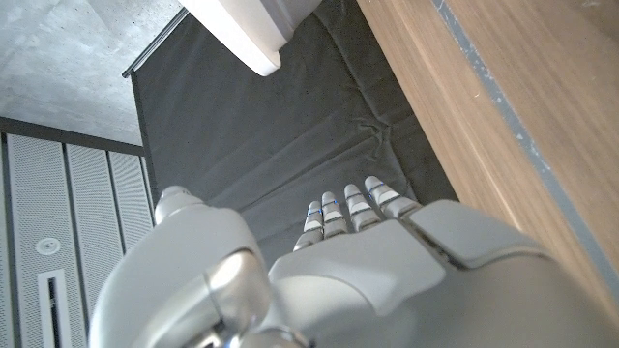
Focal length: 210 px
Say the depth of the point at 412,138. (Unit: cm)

Approximately 47.0 cm.

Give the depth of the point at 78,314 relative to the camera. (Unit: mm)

Approximately 977 mm.

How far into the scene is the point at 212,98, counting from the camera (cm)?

Approximately 71.9 cm.

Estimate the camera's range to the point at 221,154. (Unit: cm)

Approximately 67.3 cm.

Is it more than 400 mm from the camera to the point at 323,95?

Yes.

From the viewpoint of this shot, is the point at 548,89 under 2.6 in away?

No.

